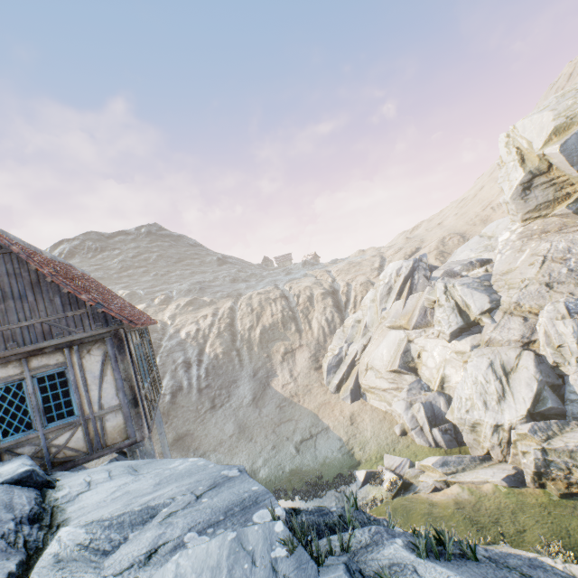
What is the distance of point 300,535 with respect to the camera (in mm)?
3279

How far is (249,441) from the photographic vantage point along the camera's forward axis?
80.3 ft

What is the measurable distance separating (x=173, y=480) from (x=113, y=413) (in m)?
3.44

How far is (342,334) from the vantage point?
3525 cm

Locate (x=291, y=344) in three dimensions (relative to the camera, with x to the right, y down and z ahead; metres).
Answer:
(0.29, 7.15, 37.22)

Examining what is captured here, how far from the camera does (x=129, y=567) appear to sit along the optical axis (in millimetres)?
3375

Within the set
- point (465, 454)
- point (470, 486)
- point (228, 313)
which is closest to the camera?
point (470, 486)

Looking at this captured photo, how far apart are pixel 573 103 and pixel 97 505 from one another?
3122cm

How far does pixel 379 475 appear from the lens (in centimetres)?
1761

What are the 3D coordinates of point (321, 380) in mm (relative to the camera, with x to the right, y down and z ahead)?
(3415, 9496, 29938)

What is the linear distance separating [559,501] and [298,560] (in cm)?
1619

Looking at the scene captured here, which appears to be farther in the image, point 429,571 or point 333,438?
point 333,438

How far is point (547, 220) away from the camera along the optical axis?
22438 millimetres

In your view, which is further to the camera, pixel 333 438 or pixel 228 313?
pixel 228 313

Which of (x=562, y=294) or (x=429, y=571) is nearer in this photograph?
(x=429, y=571)

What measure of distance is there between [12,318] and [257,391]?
85.1 feet

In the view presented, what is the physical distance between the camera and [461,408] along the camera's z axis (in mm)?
17891

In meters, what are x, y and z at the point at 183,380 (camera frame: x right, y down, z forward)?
(-11.93, 10.40, 32.78)

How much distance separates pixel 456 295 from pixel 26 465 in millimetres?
25962

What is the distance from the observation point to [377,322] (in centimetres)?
3105

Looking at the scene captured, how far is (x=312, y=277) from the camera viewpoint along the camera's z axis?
57.4 m

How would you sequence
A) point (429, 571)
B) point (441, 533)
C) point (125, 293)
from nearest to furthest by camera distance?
point (429, 571) < point (441, 533) < point (125, 293)

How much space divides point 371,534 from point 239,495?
1938mm
